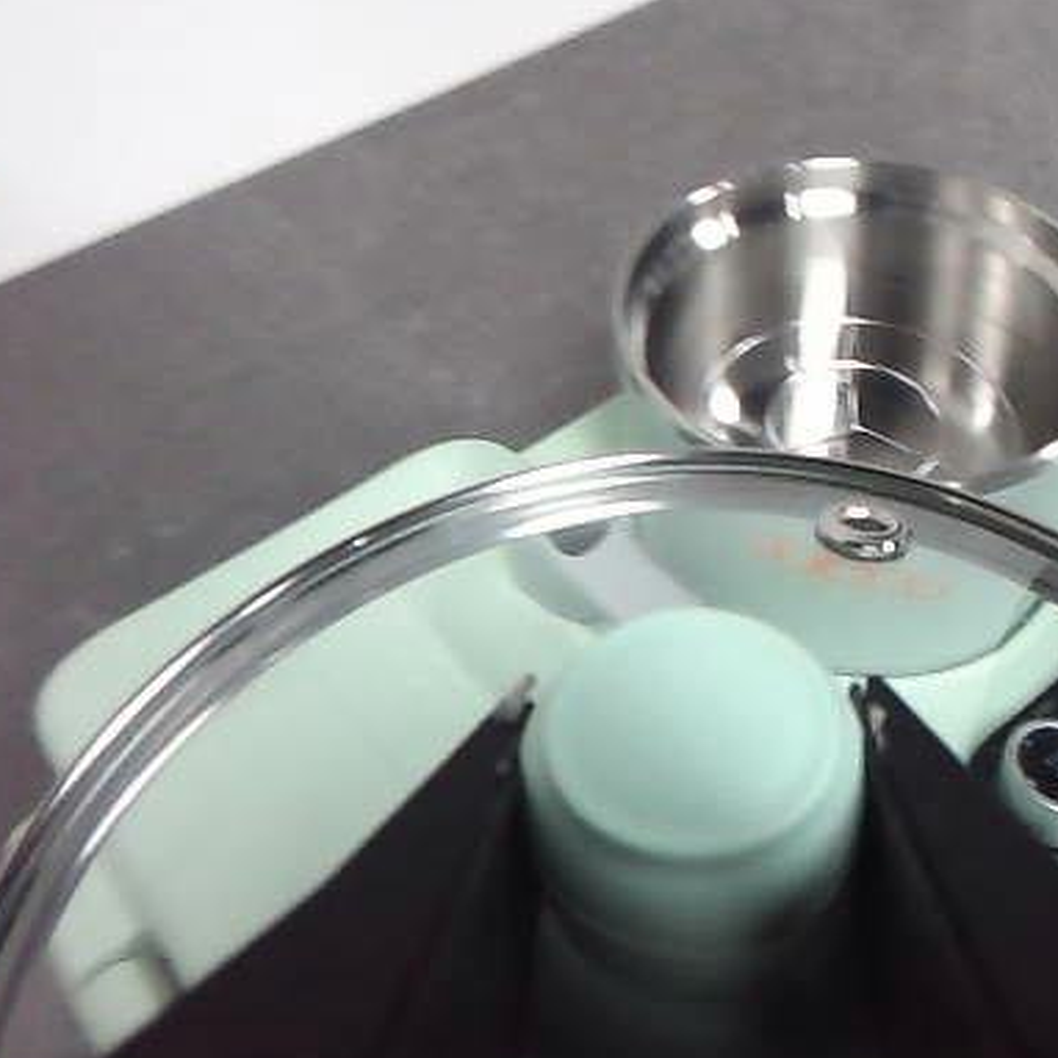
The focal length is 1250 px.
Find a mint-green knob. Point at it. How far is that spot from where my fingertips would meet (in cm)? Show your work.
Where the fingertips would meet: at (703, 730), depth ~ 12.3 cm
Mint-green knob: at (693, 751), depth ~ 10.6 cm
Forward = object depth - fingertip depth = 10.6 - 12.3 = -1.7 cm
Right of the fingertips ~ -0.1 cm
Down from the fingertips ~ -0.2 cm
Straight-line distance = sqrt(forward**2 + right**2 + down**2) = sqrt((-1.7)**2 + (-0.1)**2 + (-0.2)**2) = 1.7 cm
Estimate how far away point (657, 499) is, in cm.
19.0
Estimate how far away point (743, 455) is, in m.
0.191
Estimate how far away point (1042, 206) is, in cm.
66.1
